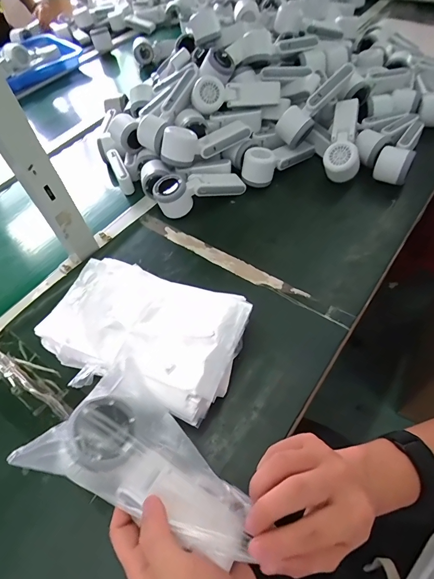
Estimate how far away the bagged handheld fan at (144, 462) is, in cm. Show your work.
Endpoints: (99, 381), (251, 560)
Real size ≈ 18.8 cm
Size in pixels = √((251 − 99)² + (560 − 381)²) = 235 px
Focal length ≈ 350 px
Distance from the camera = focal length × real size / size in pixels = 350 × 18.8 / 235 = 28.0 cm
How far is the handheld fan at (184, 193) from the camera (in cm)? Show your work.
Endpoints: (157, 205), (236, 174)
Real size ≈ 15.1 cm
Size in pixels = √((236 − 157)² + (205 − 174)²) = 85 px
Distance from the camera = focal length × real size / size in pixels = 350 × 15.1 / 85 = 62.2 cm
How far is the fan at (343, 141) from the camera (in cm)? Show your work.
Endpoints: (340, 101), (342, 182)
Real size ≈ 15.0 cm
Size in pixels = √((342 − 340)² + (182 − 101)²) = 81 px
Distance from the camera = focal length × real size / size in pixels = 350 × 15.0 / 81 = 64.8 cm
